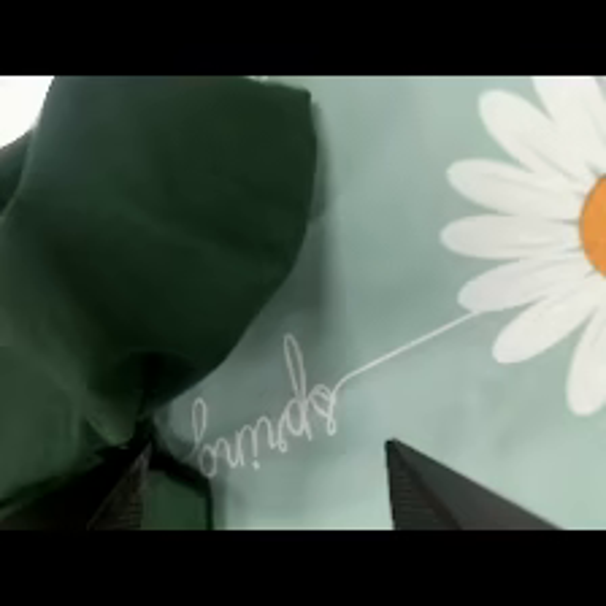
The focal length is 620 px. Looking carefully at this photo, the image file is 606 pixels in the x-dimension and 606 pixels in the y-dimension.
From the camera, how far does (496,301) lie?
8.13 inches

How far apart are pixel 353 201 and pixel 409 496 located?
0.366 feet

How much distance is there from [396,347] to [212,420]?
10.8 cm

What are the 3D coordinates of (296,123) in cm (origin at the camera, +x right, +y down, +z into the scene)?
(1.2, -7.6, 22.1)

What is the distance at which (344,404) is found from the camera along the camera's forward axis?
25.2cm

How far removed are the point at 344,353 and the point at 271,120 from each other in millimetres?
92

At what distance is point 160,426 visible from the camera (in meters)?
0.323

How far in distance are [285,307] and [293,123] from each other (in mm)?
74

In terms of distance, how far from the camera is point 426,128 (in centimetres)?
20.8

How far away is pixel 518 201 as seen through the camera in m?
0.195

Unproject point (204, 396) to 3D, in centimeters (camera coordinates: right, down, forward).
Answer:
(-2.8, 2.9, 30.0)

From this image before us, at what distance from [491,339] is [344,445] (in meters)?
0.077

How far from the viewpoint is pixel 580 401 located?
7.87 inches

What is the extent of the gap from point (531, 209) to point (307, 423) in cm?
12.4

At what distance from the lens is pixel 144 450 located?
7.29 inches

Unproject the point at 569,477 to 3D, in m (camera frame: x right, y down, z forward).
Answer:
(0.103, 0.047, 0.209)

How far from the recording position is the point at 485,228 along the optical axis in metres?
0.203

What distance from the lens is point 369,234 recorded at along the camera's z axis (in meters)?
0.230
